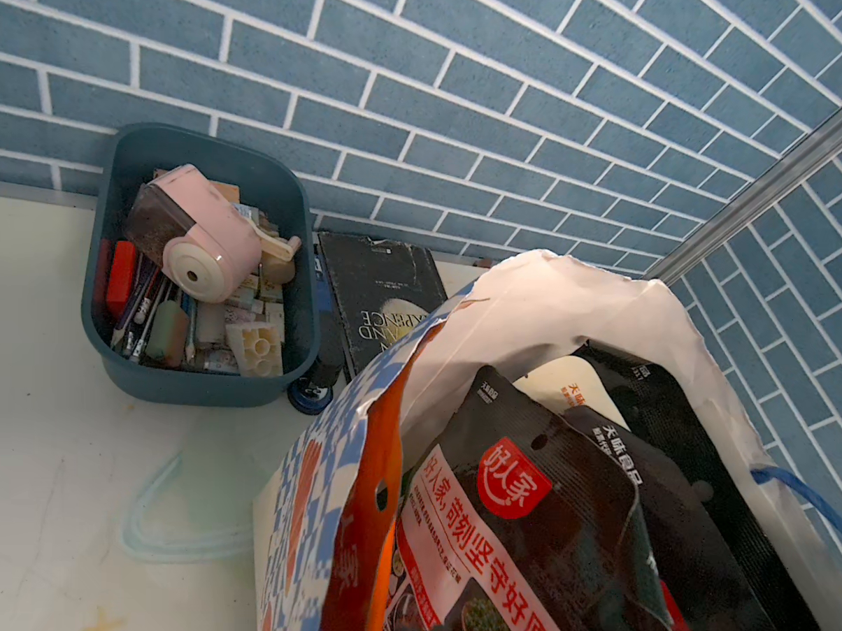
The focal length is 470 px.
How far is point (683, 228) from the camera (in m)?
0.764
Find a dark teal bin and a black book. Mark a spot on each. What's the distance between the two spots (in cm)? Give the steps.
Dark teal bin: at (150, 147), depth ≈ 41.8 cm
Black book: at (383, 274), depth ≈ 52.3 cm
Difference in the image plane ≈ 21.7 cm
Depth difference = 52.3 - 41.8 = 10.5 cm
Distance = sqrt(difference in the image plane^2 + depth difference^2) = sqrt(21.7^2 + 10.5^2) = 24.1 cm
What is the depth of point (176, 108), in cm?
41.0
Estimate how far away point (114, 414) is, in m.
0.356
